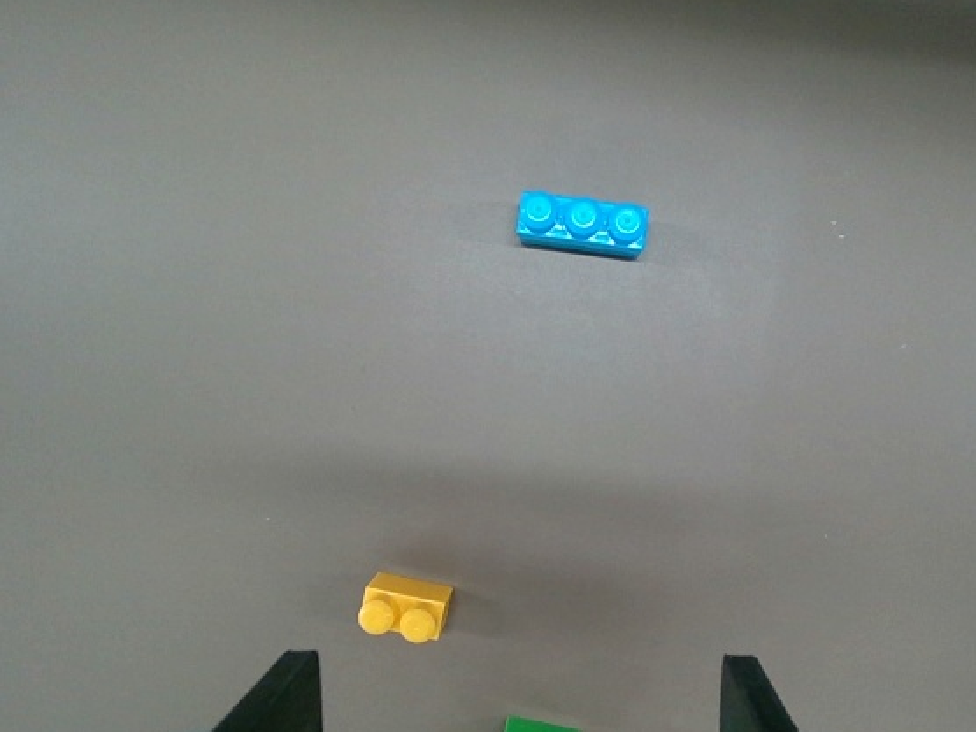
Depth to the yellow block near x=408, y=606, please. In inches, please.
Maybe 20.4 in.
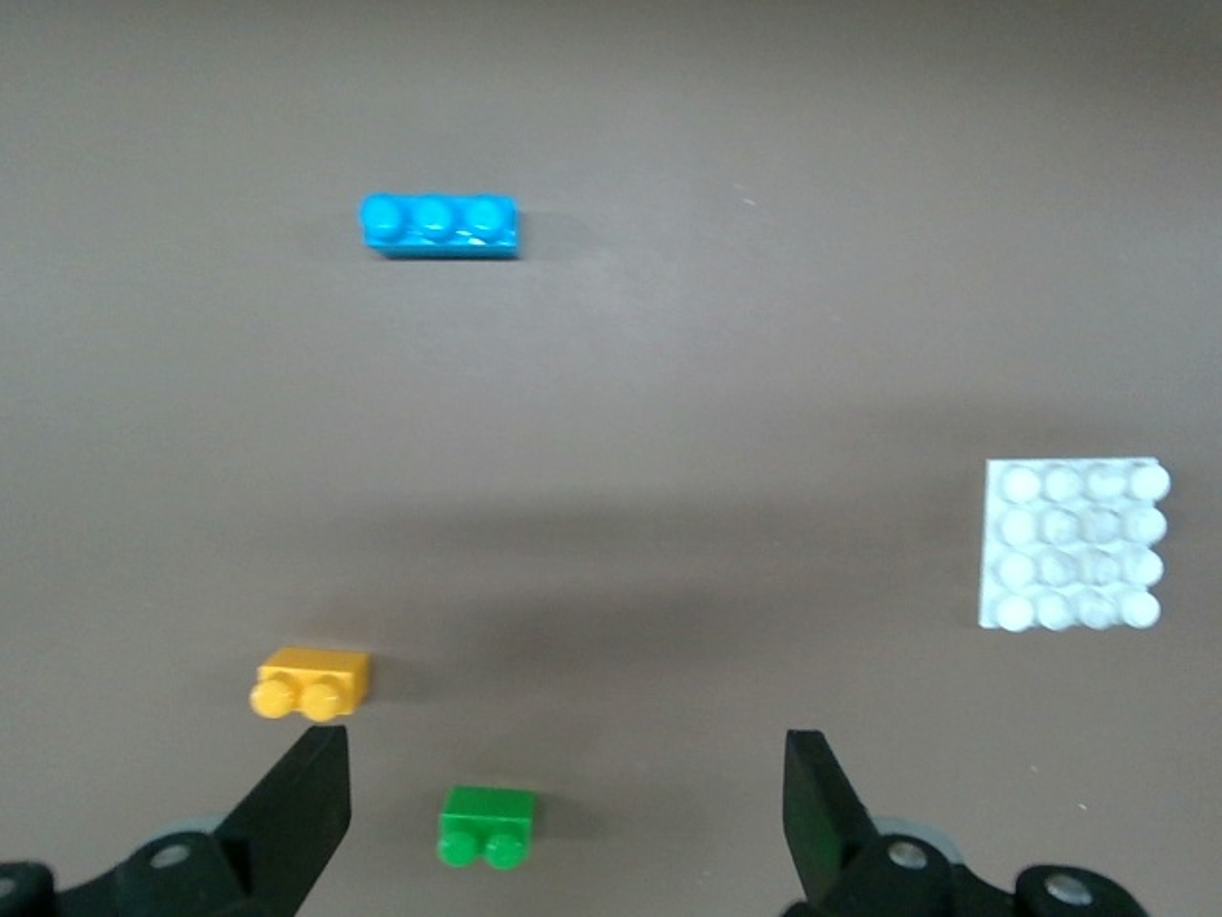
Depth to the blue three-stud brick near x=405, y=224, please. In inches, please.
Maybe 18.2 in.
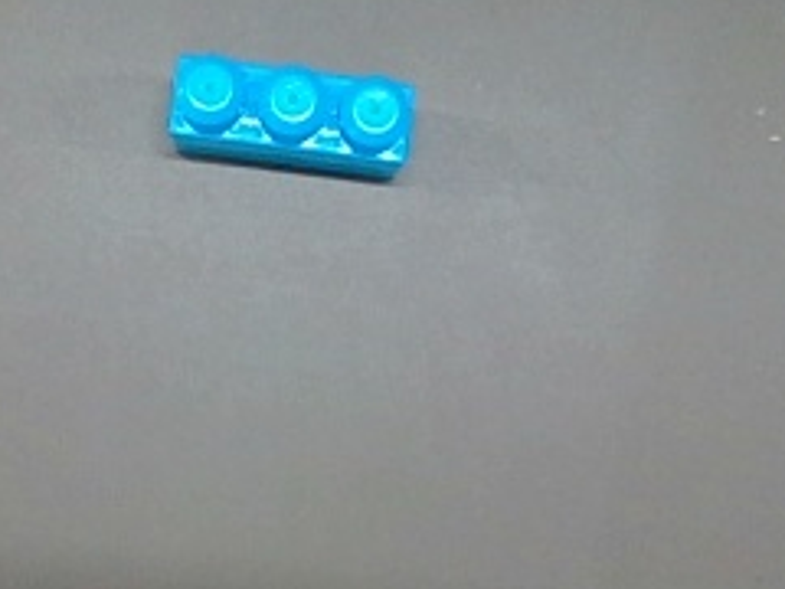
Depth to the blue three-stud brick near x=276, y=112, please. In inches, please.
Maybe 19.1 in.
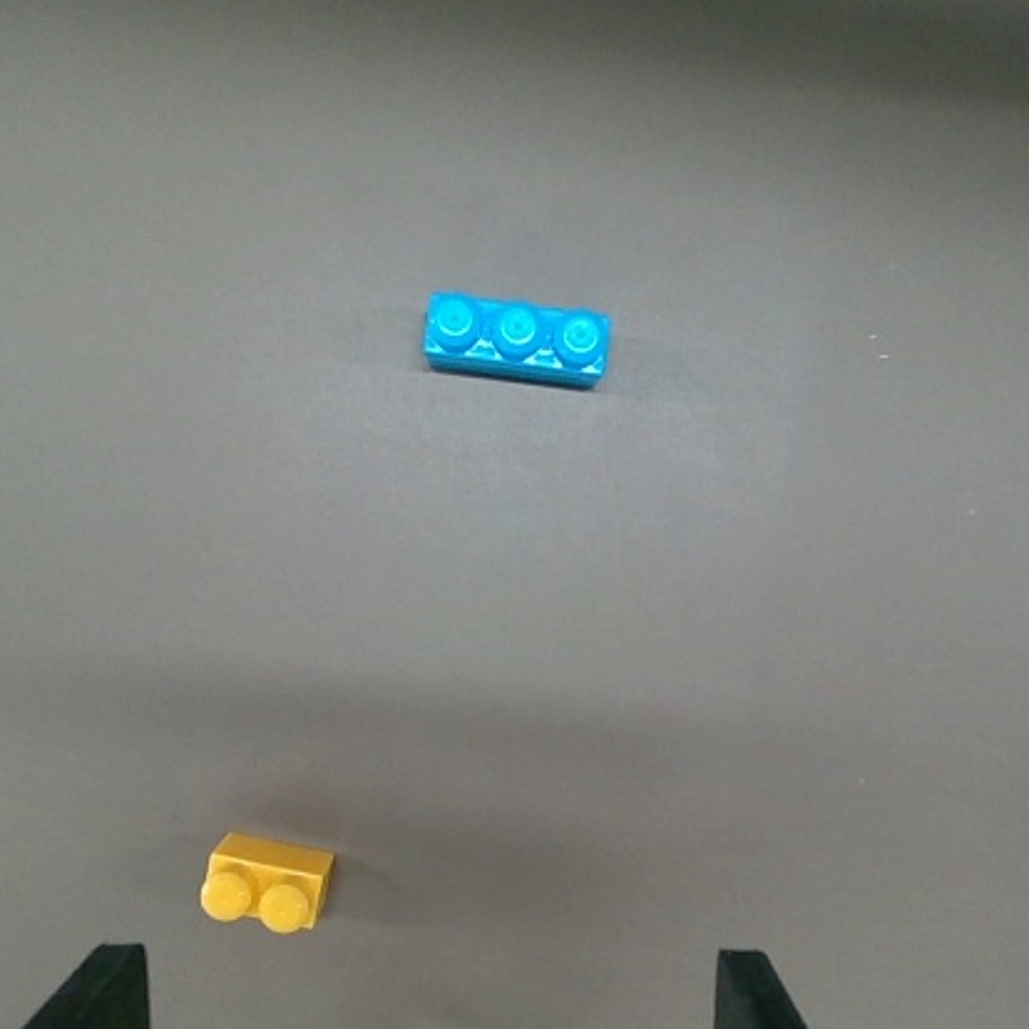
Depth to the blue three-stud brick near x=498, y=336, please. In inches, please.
Maybe 19.2 in.
